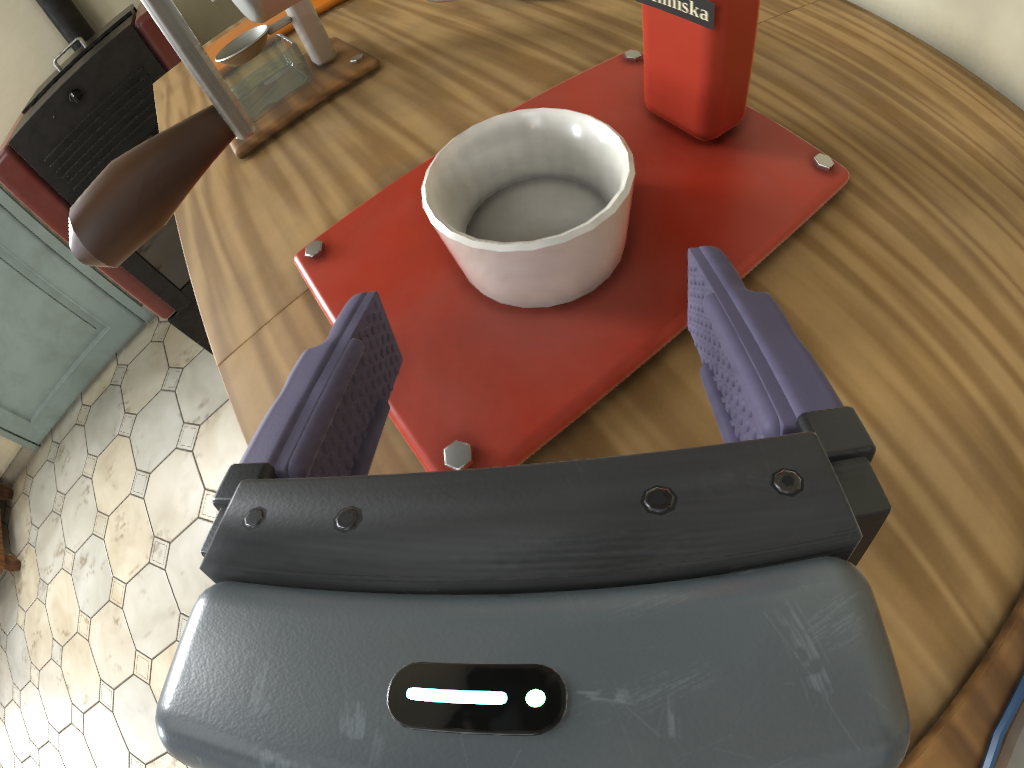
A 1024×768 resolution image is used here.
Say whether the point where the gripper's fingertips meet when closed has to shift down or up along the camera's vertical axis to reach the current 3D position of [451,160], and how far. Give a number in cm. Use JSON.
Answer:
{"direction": "up", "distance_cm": 7.1}

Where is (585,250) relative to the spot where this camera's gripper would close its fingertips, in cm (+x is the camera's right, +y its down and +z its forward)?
(1.9, -2.3, 1.9)

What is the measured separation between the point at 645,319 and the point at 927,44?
44.4 cm

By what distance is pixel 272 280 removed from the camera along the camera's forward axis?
0.258m

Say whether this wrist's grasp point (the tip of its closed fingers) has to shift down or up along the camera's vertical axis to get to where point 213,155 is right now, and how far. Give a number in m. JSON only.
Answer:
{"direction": "up", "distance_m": 0.037}

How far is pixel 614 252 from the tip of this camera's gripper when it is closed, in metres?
0.057

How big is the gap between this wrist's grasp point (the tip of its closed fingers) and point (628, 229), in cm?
8.6

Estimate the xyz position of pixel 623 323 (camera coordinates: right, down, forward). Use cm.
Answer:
(4.4, -2.4, 19.1)

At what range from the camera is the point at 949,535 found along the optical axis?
138 millimetres

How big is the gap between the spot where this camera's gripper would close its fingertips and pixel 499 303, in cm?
5.6

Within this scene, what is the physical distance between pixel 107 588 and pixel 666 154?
1.843 metres

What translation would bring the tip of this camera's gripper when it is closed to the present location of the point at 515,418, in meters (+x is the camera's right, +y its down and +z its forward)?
(-0.006, 0.037, 0.032)

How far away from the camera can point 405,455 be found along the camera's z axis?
19.9cm

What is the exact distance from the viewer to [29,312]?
114.5 centimetres

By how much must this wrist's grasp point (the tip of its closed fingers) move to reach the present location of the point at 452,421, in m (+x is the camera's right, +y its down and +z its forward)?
(-0.030, 0.039, 0.036)

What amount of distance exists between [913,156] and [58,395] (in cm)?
242.6

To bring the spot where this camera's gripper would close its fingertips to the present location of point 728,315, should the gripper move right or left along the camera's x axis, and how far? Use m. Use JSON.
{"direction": "right", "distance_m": 0.043}

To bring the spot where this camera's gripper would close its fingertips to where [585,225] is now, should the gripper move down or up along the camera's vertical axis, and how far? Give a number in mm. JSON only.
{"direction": "up", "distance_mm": 29}

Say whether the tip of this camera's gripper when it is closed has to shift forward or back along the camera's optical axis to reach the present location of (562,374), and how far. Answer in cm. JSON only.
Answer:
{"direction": "forward", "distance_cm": 3.6}

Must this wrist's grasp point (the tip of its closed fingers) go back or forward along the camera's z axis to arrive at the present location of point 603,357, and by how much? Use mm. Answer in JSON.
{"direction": "forward", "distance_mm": 35}
